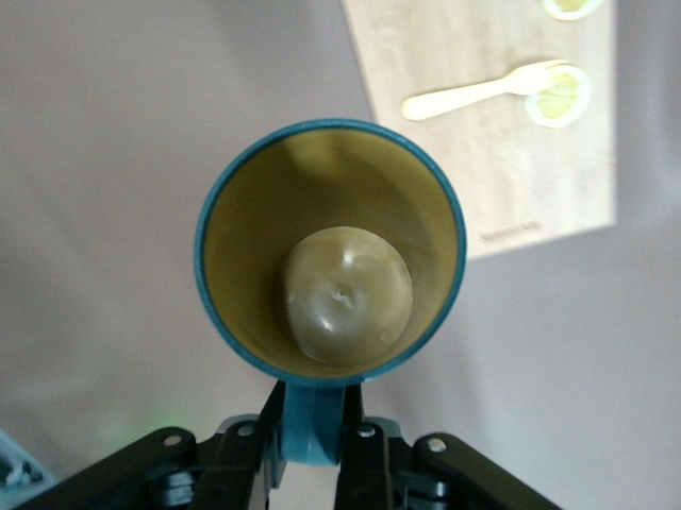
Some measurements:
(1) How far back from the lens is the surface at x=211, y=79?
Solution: I'd say 433 mm.
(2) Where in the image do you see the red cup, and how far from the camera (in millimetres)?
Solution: This photo doesn't show any red cup.
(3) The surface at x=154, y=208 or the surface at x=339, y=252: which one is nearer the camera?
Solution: Pretty sure it's the surface at x=339, y=252.
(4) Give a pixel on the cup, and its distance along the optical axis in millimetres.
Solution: x=331, y=250, 184 mm
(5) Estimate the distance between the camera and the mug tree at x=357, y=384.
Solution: I'd need a view that shows the mug tree, and this one doesn't.
